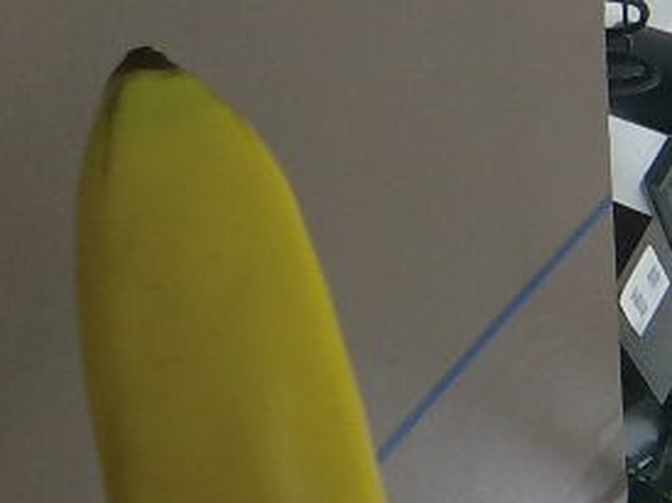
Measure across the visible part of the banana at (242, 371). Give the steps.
Physical size ≈ 3.5 cm
Endpoints: (88, 393), (345, 358)
Size in pixels = √((345 - 88)² + (393 - 358)²) = 259 px
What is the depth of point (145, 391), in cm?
14.7
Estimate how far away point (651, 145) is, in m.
0.931
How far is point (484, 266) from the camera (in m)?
0.588
